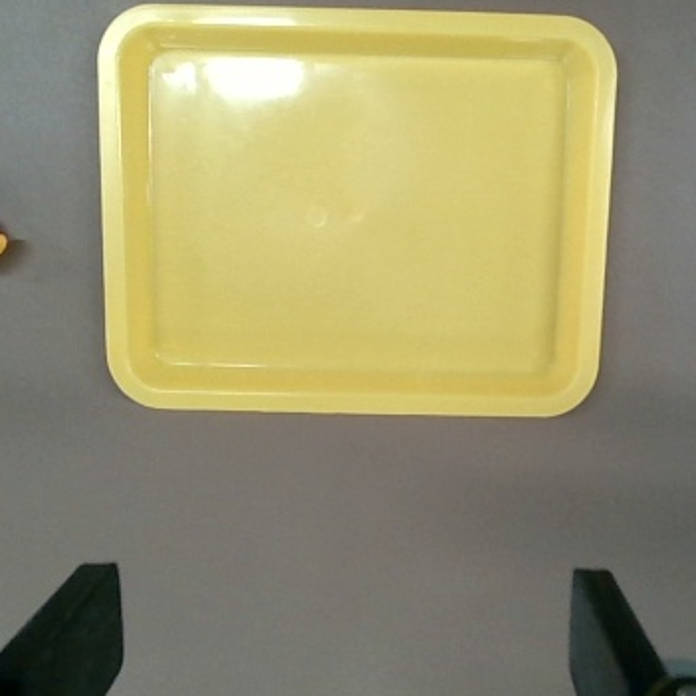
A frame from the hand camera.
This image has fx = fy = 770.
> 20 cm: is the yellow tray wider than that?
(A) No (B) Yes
B
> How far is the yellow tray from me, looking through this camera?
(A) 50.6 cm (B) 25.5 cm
A
